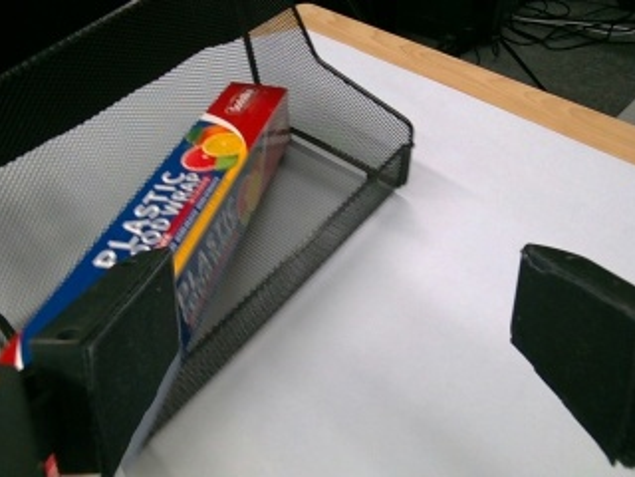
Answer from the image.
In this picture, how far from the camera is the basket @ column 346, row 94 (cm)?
33.3 centimetres.
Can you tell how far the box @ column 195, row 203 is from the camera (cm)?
24.9 centimetres.
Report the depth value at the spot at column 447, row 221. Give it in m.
0.353 metres.
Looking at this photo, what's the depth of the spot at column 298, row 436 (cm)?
26.7 centimetres.
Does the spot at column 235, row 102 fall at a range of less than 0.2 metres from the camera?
No.
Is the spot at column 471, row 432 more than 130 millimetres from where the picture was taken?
Yes.
